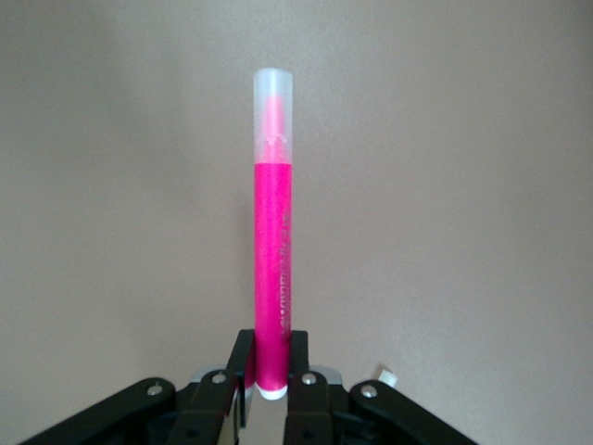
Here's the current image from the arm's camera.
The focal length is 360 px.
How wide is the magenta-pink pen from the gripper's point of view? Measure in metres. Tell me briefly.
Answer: 0.014 metres wide.
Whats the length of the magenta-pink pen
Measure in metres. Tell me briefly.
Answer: close to 0.129 metres
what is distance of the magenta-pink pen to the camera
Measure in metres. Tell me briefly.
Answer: It's roughly 0.136 metres from the lens.
